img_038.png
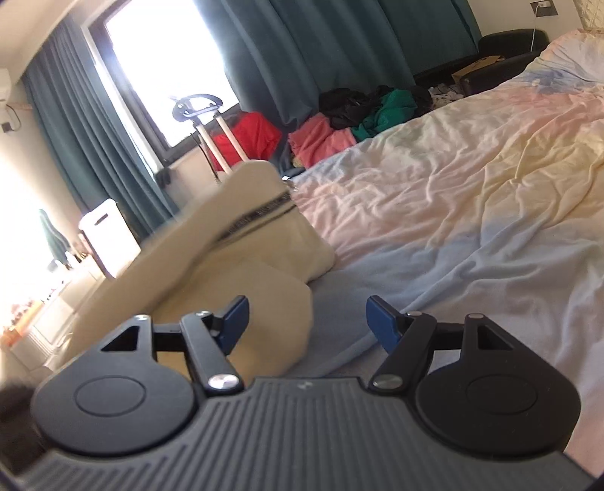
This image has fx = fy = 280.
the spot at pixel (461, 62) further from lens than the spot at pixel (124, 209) Nope.
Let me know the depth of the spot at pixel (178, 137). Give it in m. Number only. 1.73
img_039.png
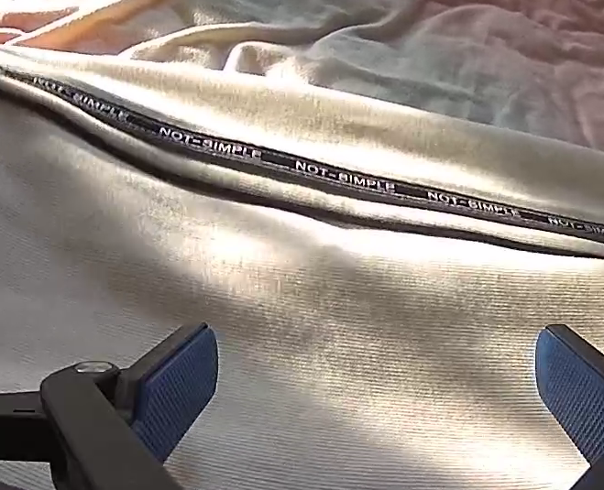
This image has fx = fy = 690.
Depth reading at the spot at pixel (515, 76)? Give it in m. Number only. 0.44
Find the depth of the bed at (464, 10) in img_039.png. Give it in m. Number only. 0.50
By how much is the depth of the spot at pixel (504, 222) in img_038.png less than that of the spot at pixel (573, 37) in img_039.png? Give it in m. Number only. 0.23
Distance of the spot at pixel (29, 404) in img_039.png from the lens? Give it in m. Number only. 0.10
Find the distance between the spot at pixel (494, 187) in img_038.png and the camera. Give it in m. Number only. 0.33
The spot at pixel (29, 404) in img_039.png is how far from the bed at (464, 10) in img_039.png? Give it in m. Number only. 0.48
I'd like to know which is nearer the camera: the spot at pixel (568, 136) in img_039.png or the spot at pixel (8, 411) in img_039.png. spot at pixel (8, 411) in img_039.png
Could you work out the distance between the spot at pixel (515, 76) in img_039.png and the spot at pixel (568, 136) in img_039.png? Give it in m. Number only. 0.07
